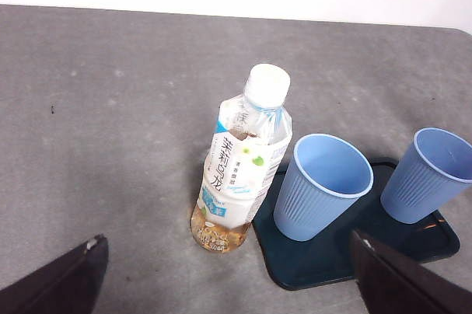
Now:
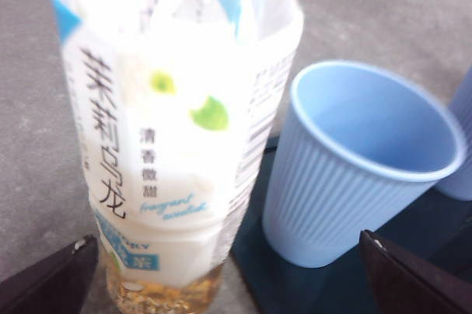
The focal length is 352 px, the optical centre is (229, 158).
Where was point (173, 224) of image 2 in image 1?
[236, 196]
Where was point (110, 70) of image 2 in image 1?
[232, 145]
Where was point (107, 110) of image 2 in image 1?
[226, 154]
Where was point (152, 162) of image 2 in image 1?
[236, 172]
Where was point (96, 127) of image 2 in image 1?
[219, 158]
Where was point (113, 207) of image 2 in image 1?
[215, 186]
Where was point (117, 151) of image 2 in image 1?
[225, 166]
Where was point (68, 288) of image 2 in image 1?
on the gripper
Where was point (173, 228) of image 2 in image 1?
[236, 197]
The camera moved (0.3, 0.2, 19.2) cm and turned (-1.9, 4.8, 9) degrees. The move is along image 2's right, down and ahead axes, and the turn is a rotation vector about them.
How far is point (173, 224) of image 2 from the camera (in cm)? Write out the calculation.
Same point in image 1: (236, 196)
Lens distortion: small
Corrected for the turn = (236, 196) rotated by (1.9, -4.8, -9) degrees = (212, 185)
Disparity in x = 212 - 173 = 39 px
Pixels from centre = 212 - 229 = -17 px
Depth = (focal length * move right - pixels from centre * move ahead) / disparity = (352 * 0.3 - (-17) * 19.2) / 39 = (105.6 - (-326.4)) / 39 = 432 / 39 = 11.1 cm
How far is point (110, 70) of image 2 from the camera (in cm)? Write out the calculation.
Same point in image 1: (232, 145)
Lens distortion: small
Corrected for the turn = (232, 145) rotated by (1.9, -4.8, -9) degrees = (200, 135)
Disparity in x = 200 - 110 = 90 px
Pixels from centre = 200 - 229 = -29 px
Depth = (focal length * move right - pixels from centre * move ahead) / disparity = (352 * 0.3 - (-29) * 19.2) / 90 = (105.6 - (-556.8)) / 90 = 662.4 / 90 = 7.4 cm
